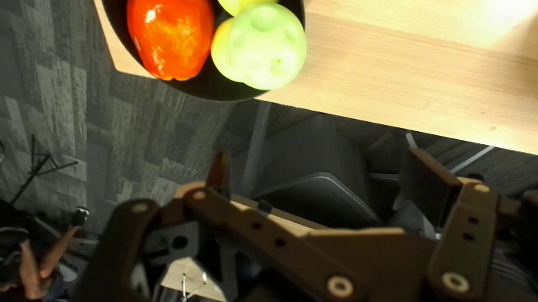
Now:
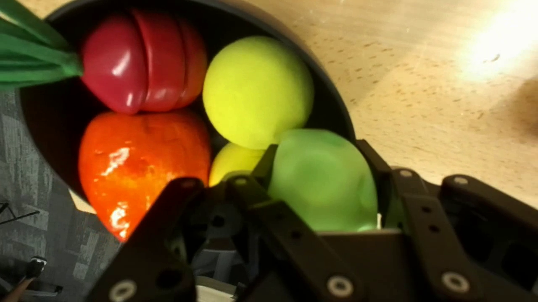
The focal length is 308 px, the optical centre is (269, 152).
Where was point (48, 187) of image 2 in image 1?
[84, 137]
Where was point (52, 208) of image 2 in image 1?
[89, 158]
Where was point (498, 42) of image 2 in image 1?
out of view
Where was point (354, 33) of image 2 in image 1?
out of view
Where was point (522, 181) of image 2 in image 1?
out of view
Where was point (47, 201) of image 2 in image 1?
[84, 151]
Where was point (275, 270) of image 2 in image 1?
on the gripper
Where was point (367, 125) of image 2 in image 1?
out of view
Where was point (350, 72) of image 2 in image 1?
out of view
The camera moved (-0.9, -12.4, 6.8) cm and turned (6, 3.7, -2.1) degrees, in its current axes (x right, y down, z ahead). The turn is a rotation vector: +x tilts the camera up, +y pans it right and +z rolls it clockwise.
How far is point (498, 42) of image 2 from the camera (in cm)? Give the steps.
Same point in image 1: out of view, so can't triangulate
Depth by eye: about 15.1 cm
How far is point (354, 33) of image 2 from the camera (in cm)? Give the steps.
Same point in image 1: out of view, so can't triangulate
Depth by eye: about 15.8 cm
